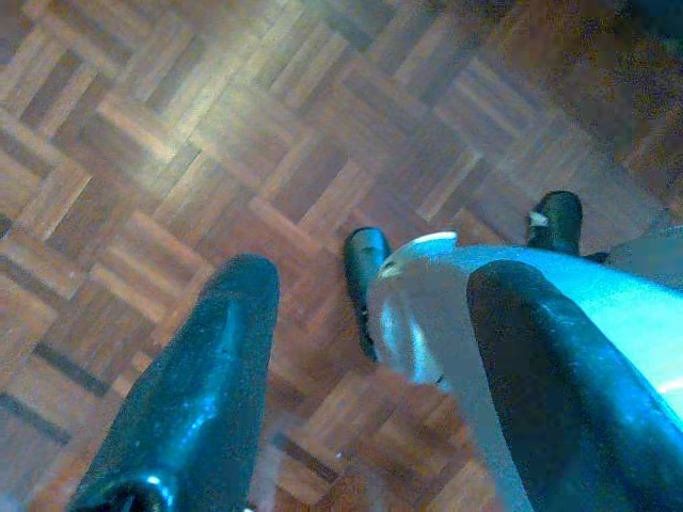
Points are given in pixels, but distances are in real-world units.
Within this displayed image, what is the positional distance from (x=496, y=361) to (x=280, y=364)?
1.999ft

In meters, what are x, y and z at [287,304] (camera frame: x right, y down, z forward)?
(-0.078, 0.077, 0.658)

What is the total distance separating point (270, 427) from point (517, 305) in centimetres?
67.4

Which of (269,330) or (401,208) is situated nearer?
(269,330)

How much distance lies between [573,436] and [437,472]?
2.384 ft

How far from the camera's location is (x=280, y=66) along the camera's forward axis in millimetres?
616

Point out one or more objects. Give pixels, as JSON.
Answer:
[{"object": "smooth silver leg shell", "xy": [428, 320]}]

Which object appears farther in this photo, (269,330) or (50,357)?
(50,357)

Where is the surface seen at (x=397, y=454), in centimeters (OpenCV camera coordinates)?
(9.5, 32.4, 69.1)

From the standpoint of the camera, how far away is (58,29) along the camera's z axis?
1.990 ft

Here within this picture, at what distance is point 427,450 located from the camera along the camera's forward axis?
69.1 cm

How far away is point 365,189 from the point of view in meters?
0.640

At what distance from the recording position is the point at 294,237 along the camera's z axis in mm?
646

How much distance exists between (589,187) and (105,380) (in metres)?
0.798

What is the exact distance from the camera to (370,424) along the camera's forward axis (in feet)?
2.240

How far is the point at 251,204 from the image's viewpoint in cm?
63.9

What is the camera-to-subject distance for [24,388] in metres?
0.665
